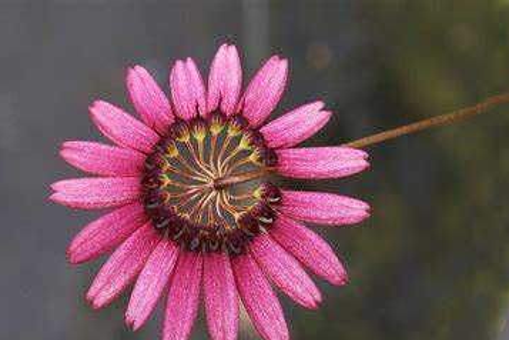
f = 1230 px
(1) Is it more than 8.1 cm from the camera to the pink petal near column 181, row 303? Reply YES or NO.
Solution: YES.
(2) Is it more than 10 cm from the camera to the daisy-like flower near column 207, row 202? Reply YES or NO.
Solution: YES.
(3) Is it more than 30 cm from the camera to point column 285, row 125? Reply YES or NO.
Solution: NO.
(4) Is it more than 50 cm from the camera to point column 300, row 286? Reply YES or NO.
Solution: NO.
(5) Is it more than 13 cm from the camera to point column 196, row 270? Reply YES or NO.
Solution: YES.
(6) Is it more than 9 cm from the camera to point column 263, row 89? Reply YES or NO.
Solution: YES.
